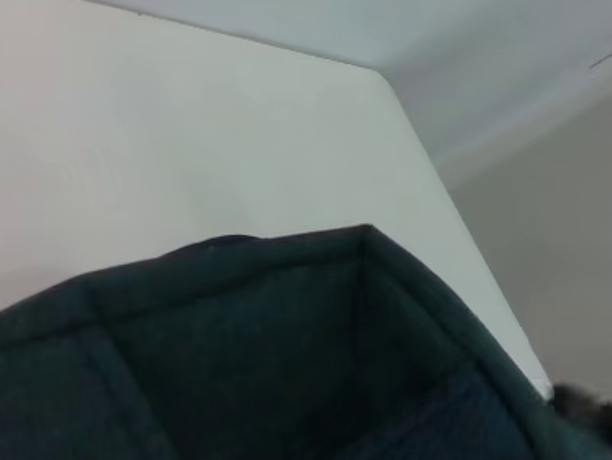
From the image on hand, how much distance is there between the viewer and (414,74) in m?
0.949

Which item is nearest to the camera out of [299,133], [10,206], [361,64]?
[10,206]

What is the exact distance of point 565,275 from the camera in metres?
1.507

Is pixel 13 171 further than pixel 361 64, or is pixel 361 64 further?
pixel 361 64

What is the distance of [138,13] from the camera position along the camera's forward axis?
0.596 metres

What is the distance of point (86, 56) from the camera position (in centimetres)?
53.2

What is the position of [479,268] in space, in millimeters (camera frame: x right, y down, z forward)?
(154, 34, 879)

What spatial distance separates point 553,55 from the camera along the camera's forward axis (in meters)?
1.097

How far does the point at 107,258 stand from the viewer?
471 millimetres

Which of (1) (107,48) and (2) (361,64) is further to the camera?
(2) (361,64)

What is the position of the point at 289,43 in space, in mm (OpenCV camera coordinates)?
(-12, -139, 741)

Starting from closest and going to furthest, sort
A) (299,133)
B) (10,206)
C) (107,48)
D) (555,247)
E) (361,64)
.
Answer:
1. (10,206)
2. (107,48)
3. (299,133)
4. (361,64)
5. (555,247)

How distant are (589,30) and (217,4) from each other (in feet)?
1.865

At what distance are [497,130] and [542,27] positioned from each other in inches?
13.74

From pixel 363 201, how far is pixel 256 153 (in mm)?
129

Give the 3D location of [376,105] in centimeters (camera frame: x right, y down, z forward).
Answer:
(6.1, -10.7, 85.9)

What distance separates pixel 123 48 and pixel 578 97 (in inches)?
36.29

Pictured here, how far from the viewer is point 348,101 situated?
0.807 metres

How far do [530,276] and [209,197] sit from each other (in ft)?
3.432

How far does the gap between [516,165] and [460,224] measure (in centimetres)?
65.2

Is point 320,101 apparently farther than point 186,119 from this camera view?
Yes

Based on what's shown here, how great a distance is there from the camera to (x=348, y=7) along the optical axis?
72.3cm

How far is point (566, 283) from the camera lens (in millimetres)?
1508
